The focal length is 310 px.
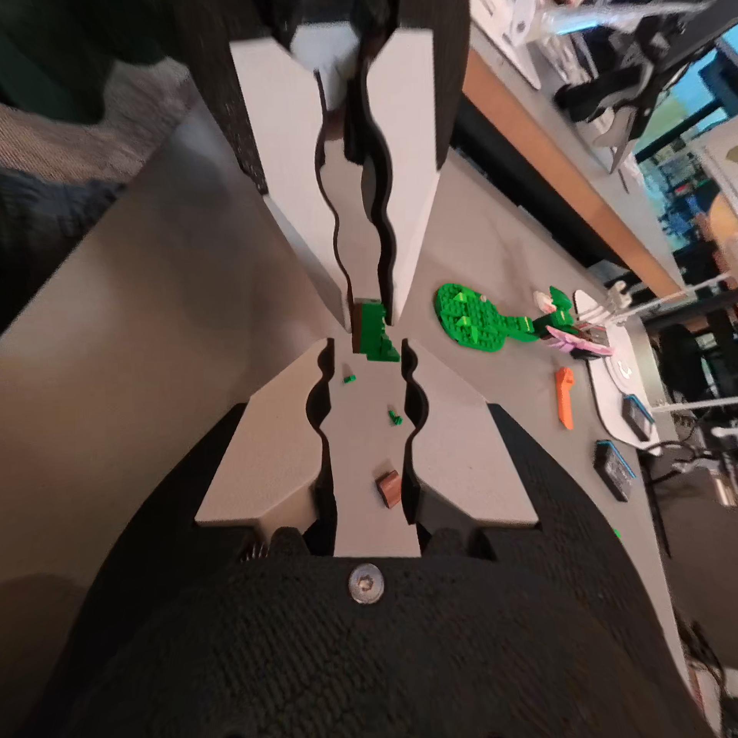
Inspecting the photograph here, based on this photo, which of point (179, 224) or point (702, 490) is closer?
point (179, 224)

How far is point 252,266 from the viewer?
19.2cm

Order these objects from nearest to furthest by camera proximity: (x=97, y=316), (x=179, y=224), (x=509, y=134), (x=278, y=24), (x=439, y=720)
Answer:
(x=439, y=720) < (x=278, y=24) < (x=97, y=316) < (x=179, y=224) < (x=509, y=134)

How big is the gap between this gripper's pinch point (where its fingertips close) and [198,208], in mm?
135

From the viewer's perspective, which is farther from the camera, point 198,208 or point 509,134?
point 509,134

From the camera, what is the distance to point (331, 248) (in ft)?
0.400

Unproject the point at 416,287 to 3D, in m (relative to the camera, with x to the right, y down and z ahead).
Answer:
(0.042, -0.072, 0.272)

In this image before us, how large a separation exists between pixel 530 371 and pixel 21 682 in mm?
378

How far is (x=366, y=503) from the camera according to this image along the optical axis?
0.601 ft

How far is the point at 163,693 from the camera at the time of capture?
0.130 feet

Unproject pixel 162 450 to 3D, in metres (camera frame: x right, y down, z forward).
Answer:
(-0.093, 0.037, 0.139)

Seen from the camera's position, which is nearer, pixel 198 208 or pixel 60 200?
pixel 198 208

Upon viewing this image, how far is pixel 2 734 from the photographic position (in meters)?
0.095

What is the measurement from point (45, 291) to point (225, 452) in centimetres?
13.0

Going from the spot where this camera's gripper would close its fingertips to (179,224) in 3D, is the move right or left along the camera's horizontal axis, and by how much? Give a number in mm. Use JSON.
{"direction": "left", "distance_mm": 107}

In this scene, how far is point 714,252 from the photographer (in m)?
1.439

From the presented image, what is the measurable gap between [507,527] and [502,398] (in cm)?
24.6

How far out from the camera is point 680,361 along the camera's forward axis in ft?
5.854

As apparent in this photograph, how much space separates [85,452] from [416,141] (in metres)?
0.177

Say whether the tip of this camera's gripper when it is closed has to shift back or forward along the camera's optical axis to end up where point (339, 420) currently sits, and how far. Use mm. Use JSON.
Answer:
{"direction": "forward", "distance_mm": 38}

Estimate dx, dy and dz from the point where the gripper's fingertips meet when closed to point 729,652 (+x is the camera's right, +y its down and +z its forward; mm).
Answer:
(413, 338, 201)

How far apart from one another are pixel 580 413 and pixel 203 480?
0.406 metres

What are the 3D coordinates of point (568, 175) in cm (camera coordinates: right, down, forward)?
(26.2, -25.5, 40.7)

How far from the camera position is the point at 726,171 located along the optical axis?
0.342 m

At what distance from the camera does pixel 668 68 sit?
3.552 ft

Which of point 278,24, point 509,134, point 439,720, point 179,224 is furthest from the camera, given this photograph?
point 509,134

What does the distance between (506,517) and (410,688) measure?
35 mm
